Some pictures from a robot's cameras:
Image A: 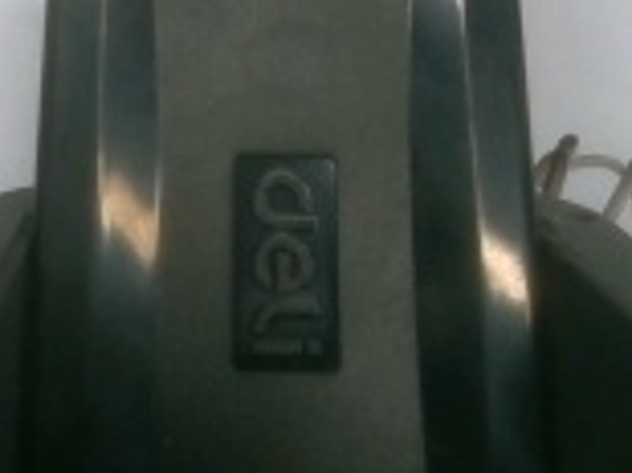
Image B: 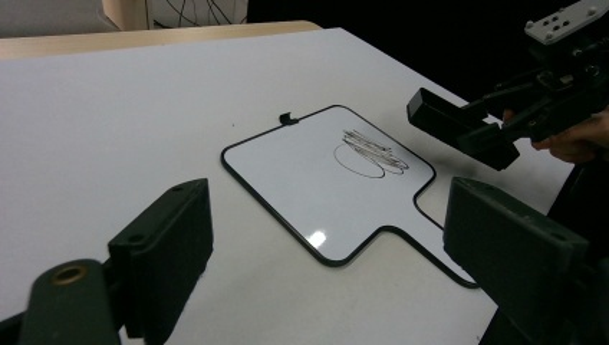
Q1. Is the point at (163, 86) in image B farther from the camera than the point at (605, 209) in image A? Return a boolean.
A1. True

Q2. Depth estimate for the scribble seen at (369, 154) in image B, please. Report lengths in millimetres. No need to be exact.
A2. 364 mm

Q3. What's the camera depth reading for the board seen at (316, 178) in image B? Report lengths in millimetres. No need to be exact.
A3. 313 mm

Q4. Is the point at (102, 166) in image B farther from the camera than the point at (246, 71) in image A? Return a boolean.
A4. True

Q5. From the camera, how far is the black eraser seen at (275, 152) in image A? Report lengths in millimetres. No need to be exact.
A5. 79 mm

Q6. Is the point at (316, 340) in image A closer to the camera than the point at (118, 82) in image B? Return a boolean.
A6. True

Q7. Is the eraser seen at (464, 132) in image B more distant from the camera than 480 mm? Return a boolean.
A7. False

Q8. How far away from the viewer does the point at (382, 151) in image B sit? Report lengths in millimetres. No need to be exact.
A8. 375 mm

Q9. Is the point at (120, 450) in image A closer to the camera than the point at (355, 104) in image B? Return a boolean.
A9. True

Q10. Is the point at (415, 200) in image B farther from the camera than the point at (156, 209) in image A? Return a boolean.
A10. True

